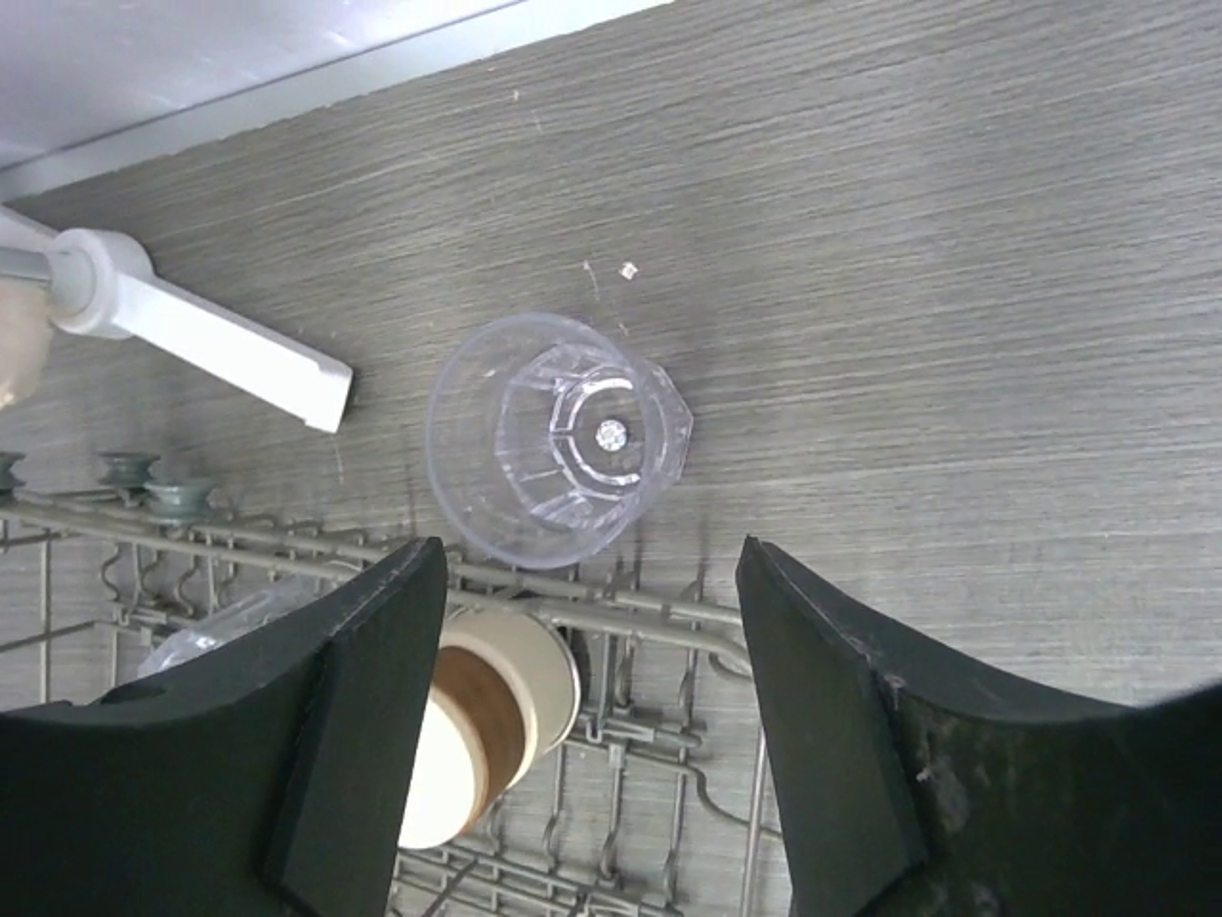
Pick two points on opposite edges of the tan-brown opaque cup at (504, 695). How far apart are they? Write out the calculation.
Real span ≈ 8.4 cm
Opposite edges: (478, 818), (522, 615)
Span in pixels = √((522 - 478)² + (818 - 615)²) = 208 px
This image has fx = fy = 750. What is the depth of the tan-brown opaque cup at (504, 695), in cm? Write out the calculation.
Distance from the camera = focal length × real span / span in pixels = 750 × 8.4 / 208 = 30.3 cm
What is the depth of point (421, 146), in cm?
35.1
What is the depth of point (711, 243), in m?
0.308
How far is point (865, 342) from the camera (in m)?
0.291
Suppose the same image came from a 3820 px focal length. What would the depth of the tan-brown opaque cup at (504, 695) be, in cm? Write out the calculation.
Distance from the camera = focal length × real span / span in pixels = 3820 × 8.4 / 208 = 154.3 cm
